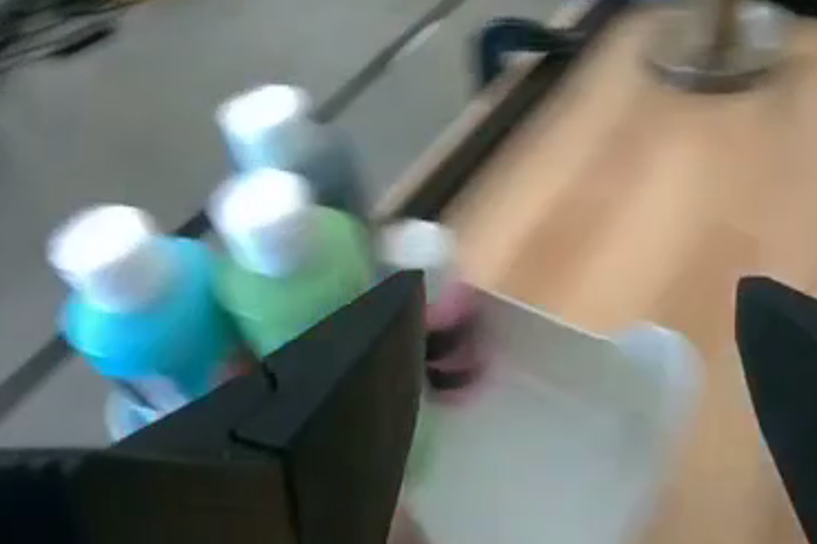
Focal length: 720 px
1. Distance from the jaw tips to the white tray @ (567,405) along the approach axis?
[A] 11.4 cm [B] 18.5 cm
B
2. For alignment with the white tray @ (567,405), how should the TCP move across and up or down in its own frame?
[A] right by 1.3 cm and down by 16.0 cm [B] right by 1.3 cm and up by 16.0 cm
A
